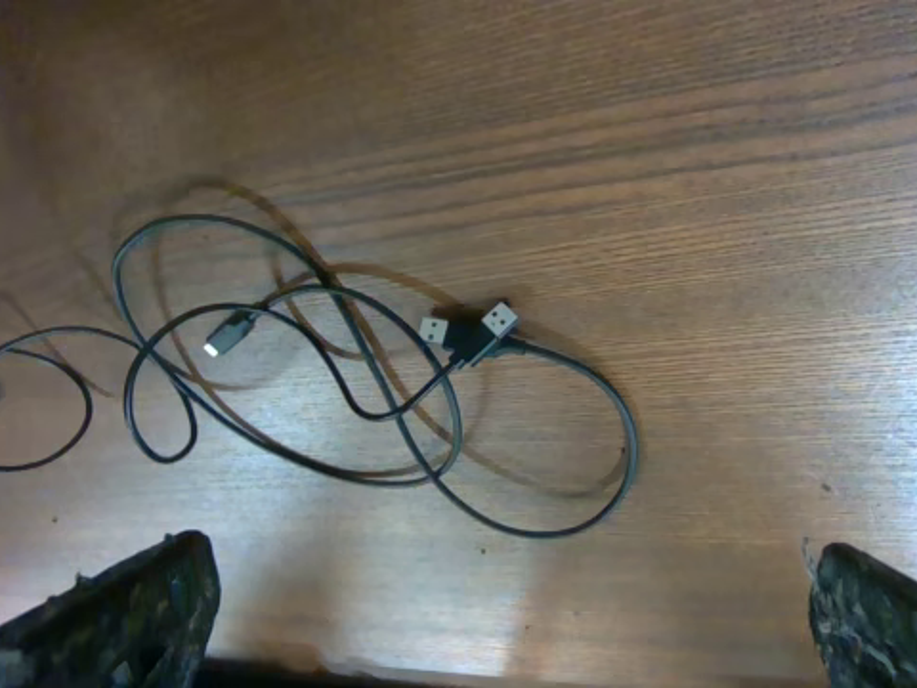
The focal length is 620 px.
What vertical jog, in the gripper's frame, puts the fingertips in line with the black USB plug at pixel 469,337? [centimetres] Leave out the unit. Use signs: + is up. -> -4.3
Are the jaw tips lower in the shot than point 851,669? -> No.
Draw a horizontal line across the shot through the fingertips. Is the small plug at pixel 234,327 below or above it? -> Above.
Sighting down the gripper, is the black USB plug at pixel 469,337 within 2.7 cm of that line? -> No.
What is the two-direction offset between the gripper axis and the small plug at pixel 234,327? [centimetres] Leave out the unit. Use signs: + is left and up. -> (14.9, -5.5)
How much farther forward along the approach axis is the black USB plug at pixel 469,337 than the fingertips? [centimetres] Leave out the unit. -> 18.3
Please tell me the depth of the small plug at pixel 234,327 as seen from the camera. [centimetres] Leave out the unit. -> 32.0
